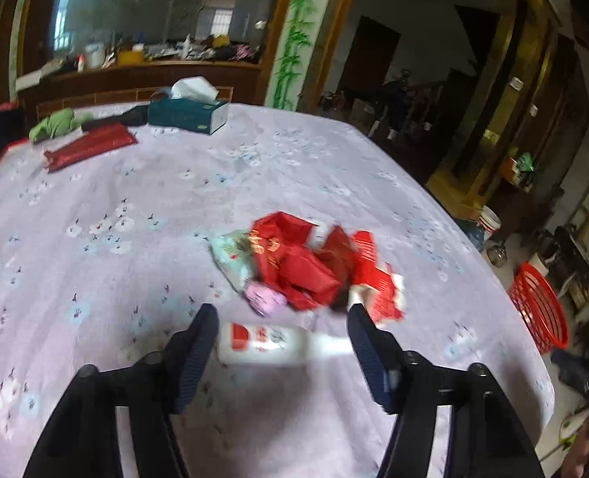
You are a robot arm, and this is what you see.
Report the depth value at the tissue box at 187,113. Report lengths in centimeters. About 39.1cm
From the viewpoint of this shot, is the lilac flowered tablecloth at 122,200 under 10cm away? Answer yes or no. No
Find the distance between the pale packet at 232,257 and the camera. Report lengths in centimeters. About 20.5cm
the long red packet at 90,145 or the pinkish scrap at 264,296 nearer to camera The pinkish scrap
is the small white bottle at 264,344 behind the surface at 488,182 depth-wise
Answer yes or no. No
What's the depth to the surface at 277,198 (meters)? About 0.319m
